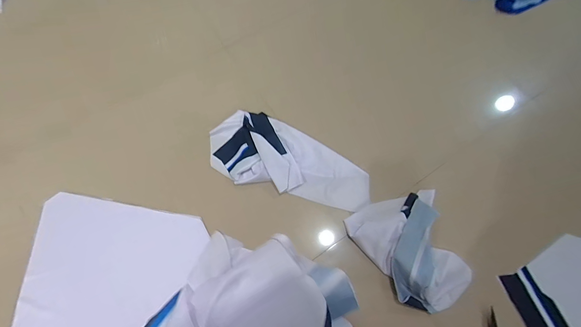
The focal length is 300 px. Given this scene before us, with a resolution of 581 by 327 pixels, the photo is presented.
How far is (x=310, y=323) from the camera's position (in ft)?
0.79

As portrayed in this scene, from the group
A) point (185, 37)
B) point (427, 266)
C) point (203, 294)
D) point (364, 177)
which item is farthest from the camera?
point (185, 37)

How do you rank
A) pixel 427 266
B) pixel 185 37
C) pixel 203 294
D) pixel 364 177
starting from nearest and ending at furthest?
pixel 203 294
pixel 427 266
pixel 364 177
pixel 185 37

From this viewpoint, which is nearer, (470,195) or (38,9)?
(470,195)

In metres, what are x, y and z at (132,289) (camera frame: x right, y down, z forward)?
(-0.332, 0.265, 0.634)

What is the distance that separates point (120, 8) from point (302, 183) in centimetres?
78.1

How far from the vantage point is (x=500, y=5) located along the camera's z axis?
102.4 cm

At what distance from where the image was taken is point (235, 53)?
0.81 meters

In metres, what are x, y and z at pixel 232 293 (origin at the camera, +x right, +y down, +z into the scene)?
(-0.040, 0.090, 0.209)

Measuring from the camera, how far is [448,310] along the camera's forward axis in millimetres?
608

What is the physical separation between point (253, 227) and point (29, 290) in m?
0.46

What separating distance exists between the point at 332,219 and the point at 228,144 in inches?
12.04

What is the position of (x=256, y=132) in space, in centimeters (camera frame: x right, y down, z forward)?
(-8.0, -7.3, 71.2)

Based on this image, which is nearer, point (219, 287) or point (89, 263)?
point (219, 287)

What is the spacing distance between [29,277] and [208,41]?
686 mm

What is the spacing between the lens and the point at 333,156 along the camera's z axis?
706mm

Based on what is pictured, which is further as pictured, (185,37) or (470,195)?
(185,37)

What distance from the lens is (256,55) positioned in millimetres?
785

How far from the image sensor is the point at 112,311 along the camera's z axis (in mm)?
618

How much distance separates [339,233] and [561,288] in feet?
2.06

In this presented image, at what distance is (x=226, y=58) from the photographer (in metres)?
0.82

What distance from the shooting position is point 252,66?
2.615 ft

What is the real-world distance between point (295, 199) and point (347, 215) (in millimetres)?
122
